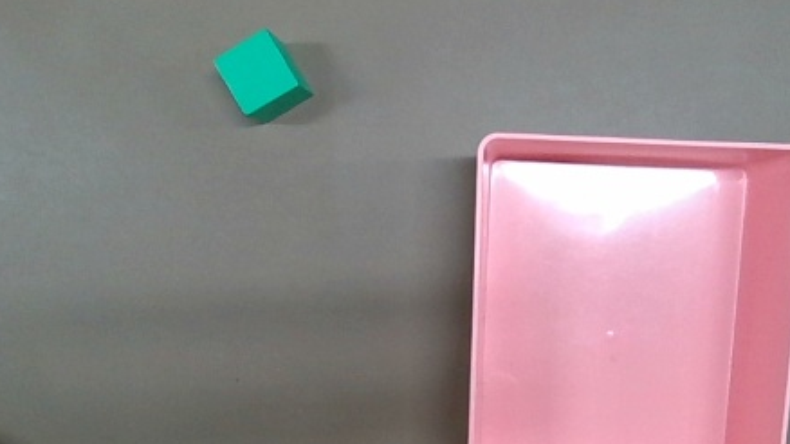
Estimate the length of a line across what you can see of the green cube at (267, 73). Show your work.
Real size ~ 5.2 cm
Opposite edges: (233, 95), (290, 60)
Size in pixels = sqrt((290 - 233)**2 + (95 - 60)**2) = 67 px
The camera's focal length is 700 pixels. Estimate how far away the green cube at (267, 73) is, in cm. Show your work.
Depth = focal length * real size / size in pixels = 700 * 5.2 / 67 = 54.3 cm
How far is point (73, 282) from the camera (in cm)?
60.5
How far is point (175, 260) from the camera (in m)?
0.60
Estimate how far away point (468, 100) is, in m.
0.58
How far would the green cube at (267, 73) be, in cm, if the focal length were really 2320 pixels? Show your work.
Depth = focal length * real size / size in pixels = 2320 * 5.2 / 67 = 180.1 cm
